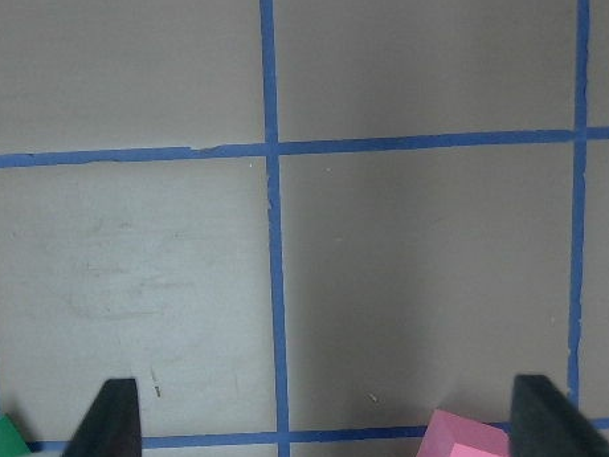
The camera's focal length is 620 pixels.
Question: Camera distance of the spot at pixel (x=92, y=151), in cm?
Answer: about 47.4 cm

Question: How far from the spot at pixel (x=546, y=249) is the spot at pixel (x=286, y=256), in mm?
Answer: about 205 mm

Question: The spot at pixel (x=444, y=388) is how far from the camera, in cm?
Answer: about 50.8 cm

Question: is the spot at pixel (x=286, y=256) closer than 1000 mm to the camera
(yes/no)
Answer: yes

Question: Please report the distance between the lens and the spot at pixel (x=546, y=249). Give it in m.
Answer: about 0.498 m

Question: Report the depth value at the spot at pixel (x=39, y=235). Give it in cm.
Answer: about 48.0 cm

